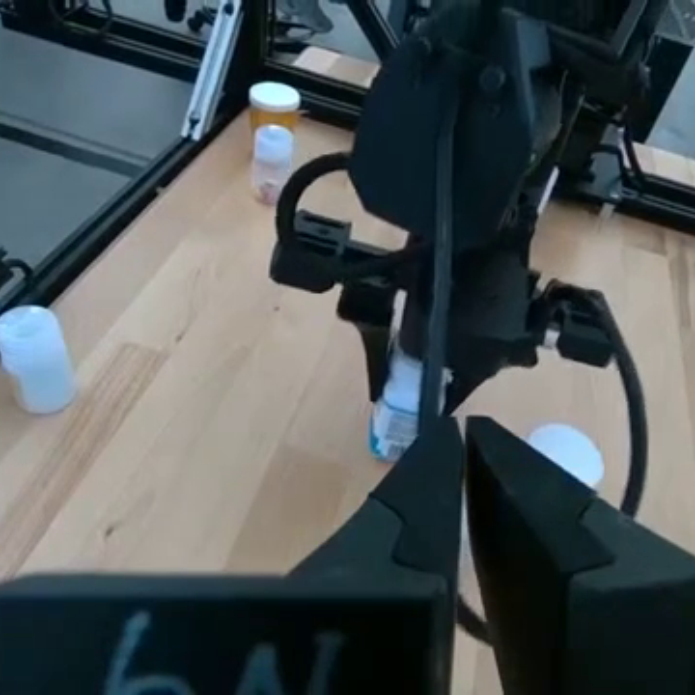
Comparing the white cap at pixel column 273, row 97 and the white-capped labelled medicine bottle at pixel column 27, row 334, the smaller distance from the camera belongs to the white-capped labelled medicine bottle.
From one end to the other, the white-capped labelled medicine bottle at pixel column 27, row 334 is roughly 6.6 centimetres.
